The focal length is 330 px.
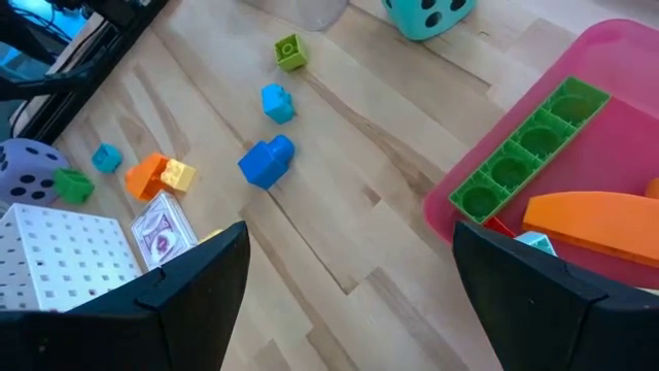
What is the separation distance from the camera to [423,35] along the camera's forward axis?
13.00 inches

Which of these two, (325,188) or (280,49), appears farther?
(280,49)

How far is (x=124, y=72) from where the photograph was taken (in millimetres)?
570

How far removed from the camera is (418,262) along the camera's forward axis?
11.55 inches

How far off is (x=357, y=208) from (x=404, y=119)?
10.0 cm

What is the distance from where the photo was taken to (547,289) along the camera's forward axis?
2.65 inches

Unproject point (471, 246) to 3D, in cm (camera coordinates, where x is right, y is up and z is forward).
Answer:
(4.1, -1.8, 9.5)

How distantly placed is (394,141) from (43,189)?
557mm

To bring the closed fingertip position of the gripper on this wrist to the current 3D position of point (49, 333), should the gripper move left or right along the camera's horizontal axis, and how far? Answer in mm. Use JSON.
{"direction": "left", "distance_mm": 42}

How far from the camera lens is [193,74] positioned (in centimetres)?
49.0

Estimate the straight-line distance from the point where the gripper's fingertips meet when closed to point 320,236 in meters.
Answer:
0.233

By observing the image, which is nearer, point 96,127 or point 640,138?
point 640,138

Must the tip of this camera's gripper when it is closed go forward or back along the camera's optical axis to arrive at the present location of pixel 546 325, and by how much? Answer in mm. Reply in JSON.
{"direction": "back", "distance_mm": 41}

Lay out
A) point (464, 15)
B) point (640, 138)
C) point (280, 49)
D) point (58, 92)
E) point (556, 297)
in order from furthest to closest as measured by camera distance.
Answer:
point (58, 92) → point (280, 49) → point (464, 15) → point (640, 138) → point (556, 297)

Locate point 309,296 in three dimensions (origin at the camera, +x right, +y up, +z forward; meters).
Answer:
(-0.018, -0.110, 0.328)

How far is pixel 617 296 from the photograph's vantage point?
6.0 centimetres

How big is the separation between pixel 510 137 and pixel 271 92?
9.61 inches

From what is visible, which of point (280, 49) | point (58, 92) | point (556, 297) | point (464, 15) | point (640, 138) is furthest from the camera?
point (58, 92)

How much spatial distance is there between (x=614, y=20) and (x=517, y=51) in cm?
7.2

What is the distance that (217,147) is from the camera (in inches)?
16.94

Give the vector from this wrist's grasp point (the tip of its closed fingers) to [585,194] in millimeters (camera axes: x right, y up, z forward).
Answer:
(166, 12, 117)

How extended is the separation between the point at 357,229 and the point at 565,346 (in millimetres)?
262

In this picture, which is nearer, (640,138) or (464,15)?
(640,138)

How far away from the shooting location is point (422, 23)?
31.5cm

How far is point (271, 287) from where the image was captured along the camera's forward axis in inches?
13.69

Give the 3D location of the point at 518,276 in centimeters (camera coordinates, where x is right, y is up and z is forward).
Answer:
(4.3, -2.1, 7.6)

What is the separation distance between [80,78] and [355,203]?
1.791 ft
